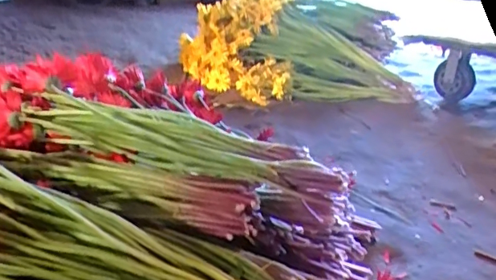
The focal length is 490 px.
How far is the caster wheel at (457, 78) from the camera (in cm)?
156.0
